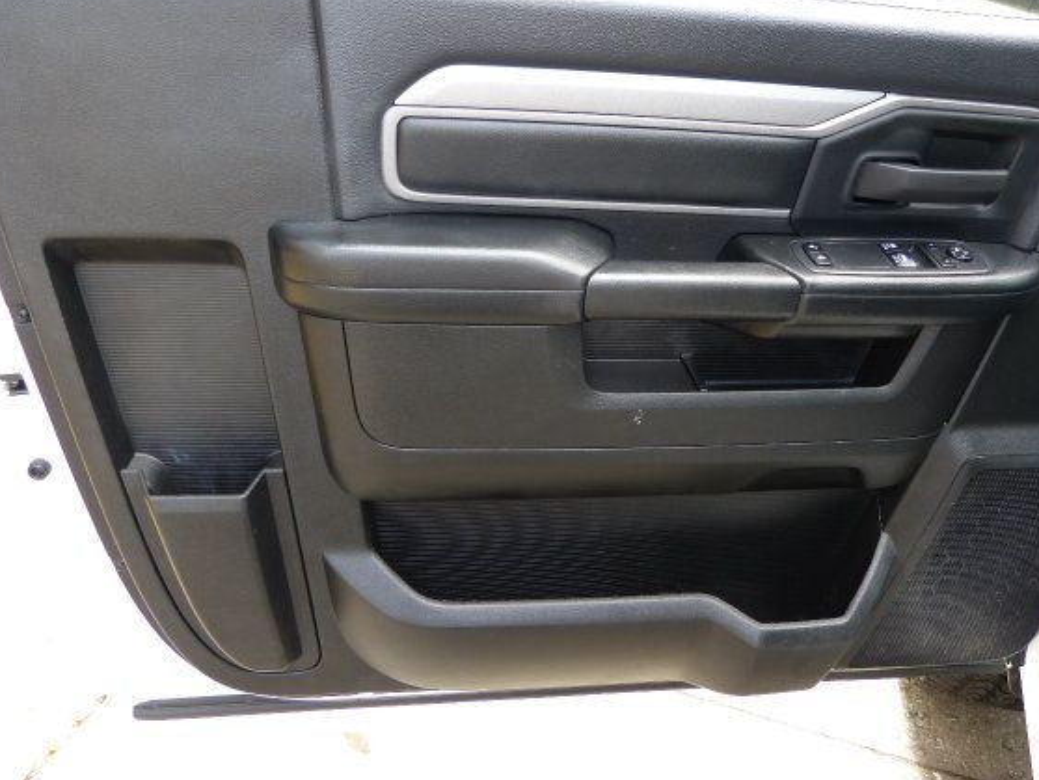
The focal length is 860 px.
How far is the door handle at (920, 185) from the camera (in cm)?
70.9
